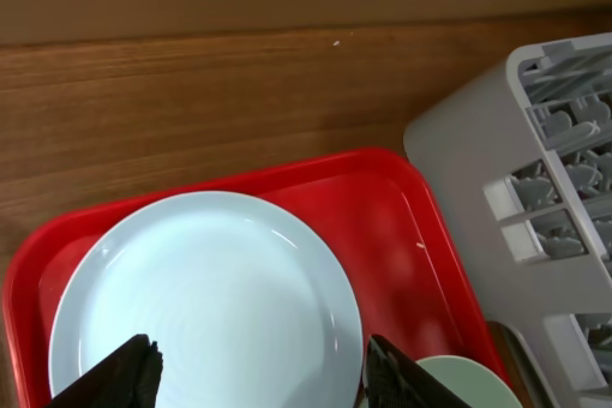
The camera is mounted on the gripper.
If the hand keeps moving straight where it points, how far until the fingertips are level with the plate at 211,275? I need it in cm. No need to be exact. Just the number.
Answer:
14
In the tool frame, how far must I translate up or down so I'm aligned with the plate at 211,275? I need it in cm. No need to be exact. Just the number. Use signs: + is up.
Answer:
-7
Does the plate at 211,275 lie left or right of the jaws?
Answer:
left
